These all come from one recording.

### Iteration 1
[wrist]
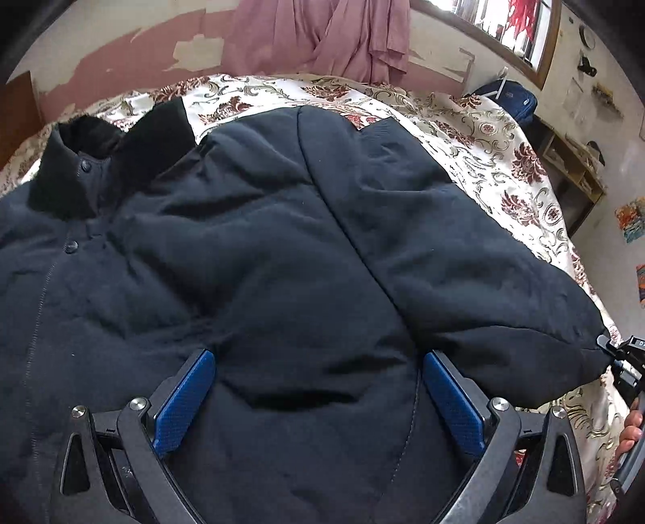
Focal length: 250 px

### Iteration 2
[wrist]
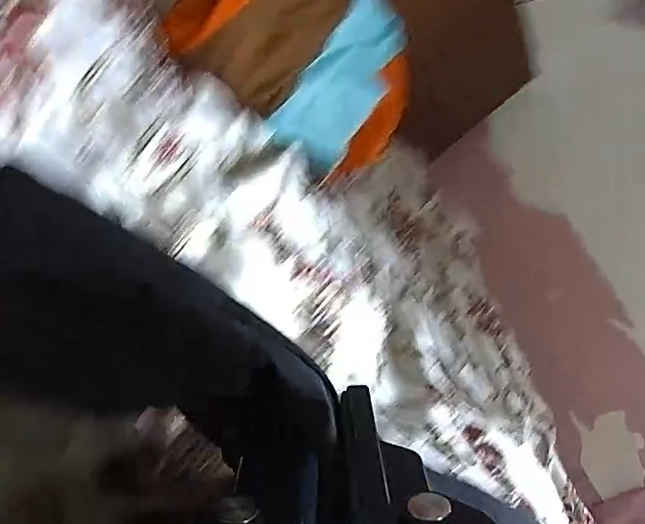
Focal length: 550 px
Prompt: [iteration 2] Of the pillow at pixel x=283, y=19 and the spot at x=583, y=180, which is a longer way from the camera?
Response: spot at x=583, y=180

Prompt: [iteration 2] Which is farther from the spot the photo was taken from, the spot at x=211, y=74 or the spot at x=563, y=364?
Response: spot at x=563, y=364

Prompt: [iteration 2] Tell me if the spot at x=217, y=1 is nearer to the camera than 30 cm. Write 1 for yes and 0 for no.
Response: 0

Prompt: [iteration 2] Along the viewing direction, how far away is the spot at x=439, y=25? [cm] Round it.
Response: 103

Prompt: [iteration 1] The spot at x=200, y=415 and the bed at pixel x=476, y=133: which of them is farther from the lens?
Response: bed at pixel x=476, y=133

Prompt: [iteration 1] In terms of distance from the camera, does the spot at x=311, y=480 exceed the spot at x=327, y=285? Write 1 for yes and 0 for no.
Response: 0

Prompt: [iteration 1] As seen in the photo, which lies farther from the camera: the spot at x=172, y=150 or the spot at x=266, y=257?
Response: spot at x=172, y=150

